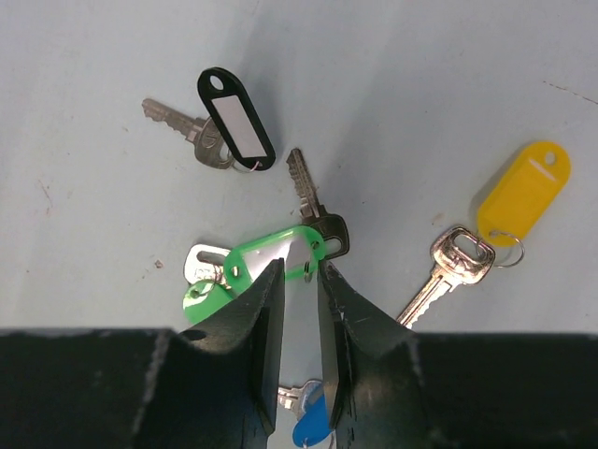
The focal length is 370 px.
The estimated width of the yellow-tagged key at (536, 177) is 2 centimetres.
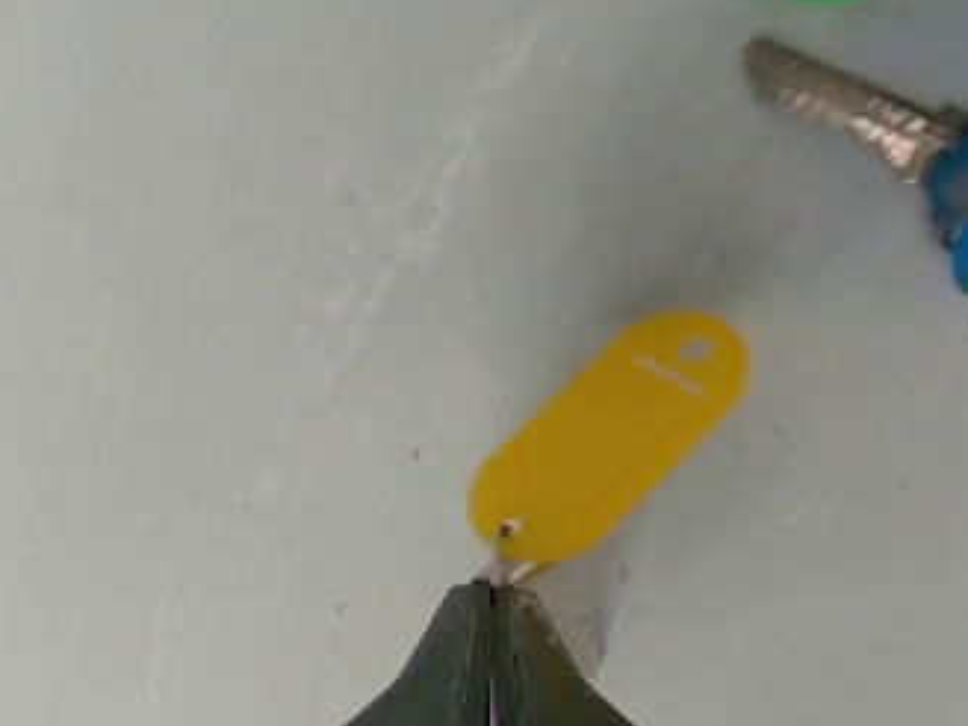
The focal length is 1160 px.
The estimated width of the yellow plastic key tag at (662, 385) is 2 centimetres.
